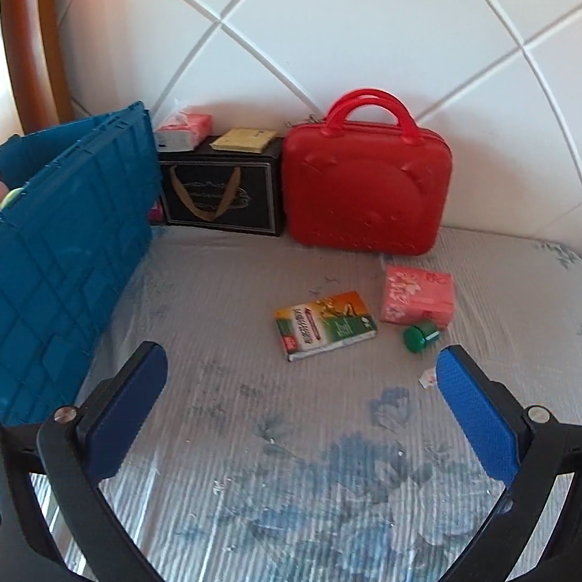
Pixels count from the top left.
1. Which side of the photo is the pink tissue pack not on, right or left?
Left.
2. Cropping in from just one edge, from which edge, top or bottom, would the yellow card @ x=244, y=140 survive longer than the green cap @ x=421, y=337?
Bottom.
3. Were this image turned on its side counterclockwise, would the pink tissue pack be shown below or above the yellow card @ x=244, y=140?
Above.
